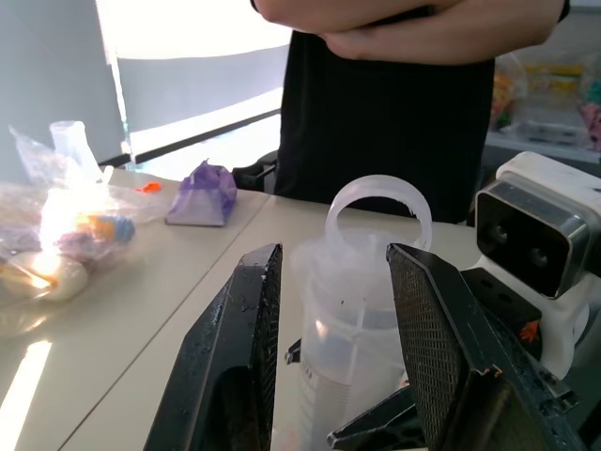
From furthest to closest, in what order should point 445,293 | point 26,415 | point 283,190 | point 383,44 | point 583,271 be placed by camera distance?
1. point 283,190
2. point 383,44
3. point 26,415
4. point 583,271
5. point 445,293

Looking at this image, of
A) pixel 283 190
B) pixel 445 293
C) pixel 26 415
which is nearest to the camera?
pixel 445 293

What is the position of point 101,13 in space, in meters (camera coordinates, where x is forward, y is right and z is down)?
(0.886, -0.473, -0.511)

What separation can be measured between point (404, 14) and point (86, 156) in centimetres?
54.5

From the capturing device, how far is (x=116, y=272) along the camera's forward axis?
1.588 feet

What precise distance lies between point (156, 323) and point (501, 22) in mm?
583

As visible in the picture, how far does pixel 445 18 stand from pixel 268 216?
401mm

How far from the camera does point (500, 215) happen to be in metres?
0.154

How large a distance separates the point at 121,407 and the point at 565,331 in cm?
33.5

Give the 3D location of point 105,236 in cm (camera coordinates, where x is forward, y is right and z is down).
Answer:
(46.7, -24.3, 1.3)

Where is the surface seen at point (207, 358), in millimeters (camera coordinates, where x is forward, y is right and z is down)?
(62, -15, 22)

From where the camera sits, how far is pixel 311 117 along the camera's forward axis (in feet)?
2.146

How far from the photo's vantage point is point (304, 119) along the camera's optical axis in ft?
2.169

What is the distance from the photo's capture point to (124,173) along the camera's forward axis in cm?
77.0

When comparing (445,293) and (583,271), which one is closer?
(445,293)

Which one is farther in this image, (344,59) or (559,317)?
(344,59)

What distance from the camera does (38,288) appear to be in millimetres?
397

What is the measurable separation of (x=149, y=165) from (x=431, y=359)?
118.0cm

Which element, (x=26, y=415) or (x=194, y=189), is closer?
(x=26, y=415)

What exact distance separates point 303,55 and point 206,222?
325 millimetres

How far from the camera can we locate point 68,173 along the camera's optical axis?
56.3 centimetres

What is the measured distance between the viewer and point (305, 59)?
621mm

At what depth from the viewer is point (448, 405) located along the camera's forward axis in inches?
2.56
